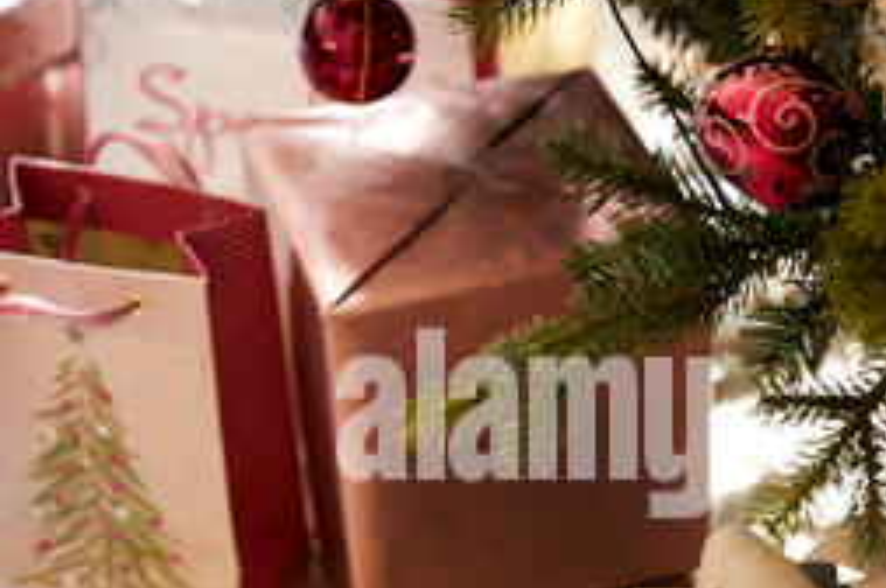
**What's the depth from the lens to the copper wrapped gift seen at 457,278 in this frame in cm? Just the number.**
124.6

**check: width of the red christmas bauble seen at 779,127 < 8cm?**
Yep

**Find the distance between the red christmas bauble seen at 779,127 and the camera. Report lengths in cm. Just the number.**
107.4

